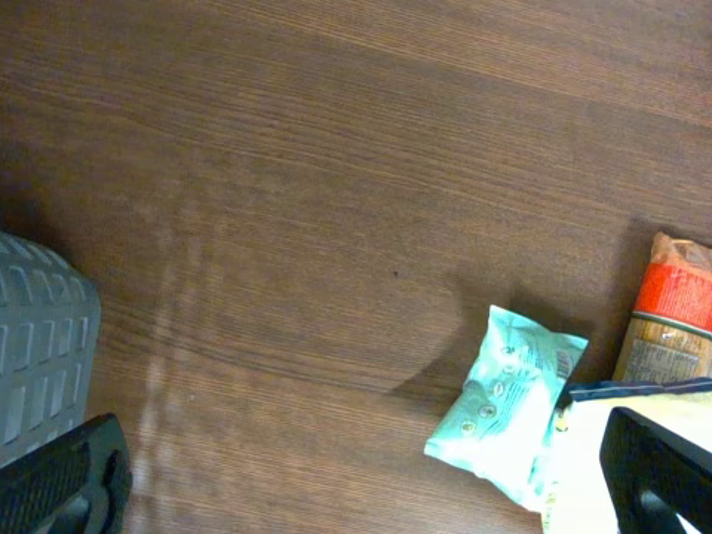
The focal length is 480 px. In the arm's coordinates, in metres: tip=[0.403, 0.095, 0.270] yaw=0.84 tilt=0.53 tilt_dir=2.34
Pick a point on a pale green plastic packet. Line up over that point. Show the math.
Pale green plastic packet: pixel (490, 439)
Spot straight below the gripper: (351, 337)
Gap right in the picture ~ 0.097 m
Gap up in the picture ~ -0.066 m
Picture right, in the arm's axes = (cos(yaw), sin(yaw)) = (cos(0.84), sin(0.84)) = (0.667, 0.745)
Picture up, in the arm's axes = (-sin(yaw), cos(yaw)) = (-0.745, 0.667)
Move = gap right * picture right + gap up * picture up = 0.097 * (0.667, 0.745) + (-0.066) * (-0.745, 0.667) = (0.114, 0.028) m
Goal = tip + move = (0.403, 0.095) + (0.114, 0.028) = (0.517, 0.123) m
Length of the move = sqrt(0.114**2 + 0.028**2) = 0.117 m
Lined up already (within 0.02 m)? 0.117 >= 0.02, so no
